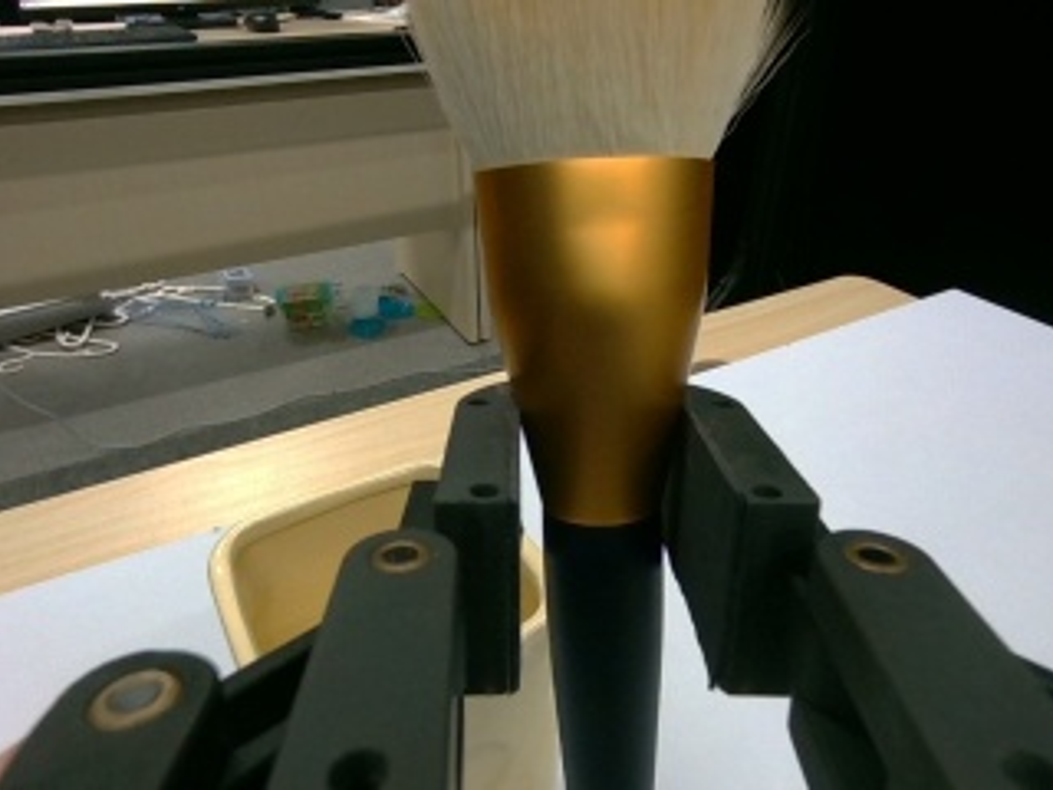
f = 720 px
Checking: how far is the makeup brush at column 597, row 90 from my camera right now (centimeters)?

7.1 cm

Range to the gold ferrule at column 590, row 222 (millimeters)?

74 mm

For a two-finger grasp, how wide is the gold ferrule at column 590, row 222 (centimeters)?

2.2 cm

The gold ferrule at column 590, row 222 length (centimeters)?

4.2 cm

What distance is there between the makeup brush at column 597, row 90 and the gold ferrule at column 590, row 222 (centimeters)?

1.3 cm

